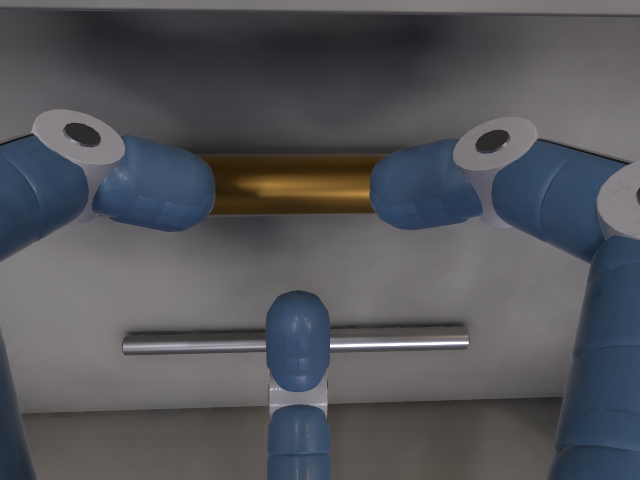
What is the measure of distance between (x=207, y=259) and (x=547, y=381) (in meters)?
0.173

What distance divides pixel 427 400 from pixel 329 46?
0.179 meters

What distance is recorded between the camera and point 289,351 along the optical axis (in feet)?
0.440

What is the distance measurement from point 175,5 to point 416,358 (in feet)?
0.593

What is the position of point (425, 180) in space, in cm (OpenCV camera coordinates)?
(2.2, -1.2, 10.3)

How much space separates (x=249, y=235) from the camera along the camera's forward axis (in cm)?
17.5

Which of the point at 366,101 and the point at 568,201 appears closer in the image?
the point at 568,201

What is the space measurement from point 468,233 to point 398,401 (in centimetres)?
10.6

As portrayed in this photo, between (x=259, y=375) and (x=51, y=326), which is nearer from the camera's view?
(x=51, y=326)

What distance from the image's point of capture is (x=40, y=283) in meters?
0.185

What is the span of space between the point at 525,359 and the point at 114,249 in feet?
0.595

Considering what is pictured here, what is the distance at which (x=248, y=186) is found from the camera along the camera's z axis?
143mm

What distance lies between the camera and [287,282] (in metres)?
0.191

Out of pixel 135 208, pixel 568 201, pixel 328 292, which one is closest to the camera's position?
pixel 568 201

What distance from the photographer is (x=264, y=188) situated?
0.143m

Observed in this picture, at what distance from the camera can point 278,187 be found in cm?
14.3

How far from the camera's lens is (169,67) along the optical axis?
5.39 inches

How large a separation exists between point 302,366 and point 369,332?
0.241ft

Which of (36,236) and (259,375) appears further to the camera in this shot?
(259,375)

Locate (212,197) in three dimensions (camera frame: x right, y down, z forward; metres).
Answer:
(-0.024, -0.009, 0.110)

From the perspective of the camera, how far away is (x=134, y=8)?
8.5cm

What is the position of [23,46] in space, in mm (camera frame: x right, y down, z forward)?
(-78, -51, 131)

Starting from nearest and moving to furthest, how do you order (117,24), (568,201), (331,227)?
1. (568,201)
2. (117,24)
3. (331,227)
